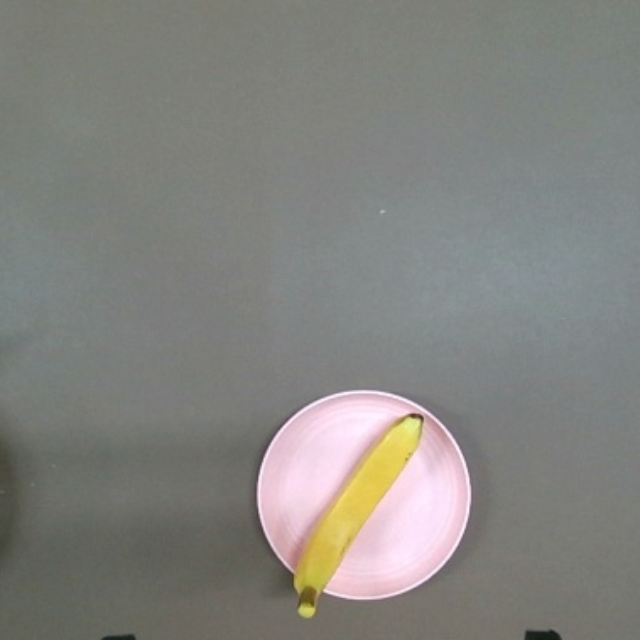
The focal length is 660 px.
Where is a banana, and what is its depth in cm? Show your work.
Position in the image: (355, 507)
Opposite edges: (297, 599), (411, 415)
Apparent size = √((411 − 297)² + (599 − 415)²) = 216 px
Real size ≈ 19.8 cm
Distance from the camera = focal length × real size / apparent size = 660 × 19.8 / 216 = 60.5 cm
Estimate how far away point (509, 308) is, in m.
0.61
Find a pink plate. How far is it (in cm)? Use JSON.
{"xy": [426, 507], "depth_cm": 62.1}
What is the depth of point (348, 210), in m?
0.61
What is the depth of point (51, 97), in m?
0.60
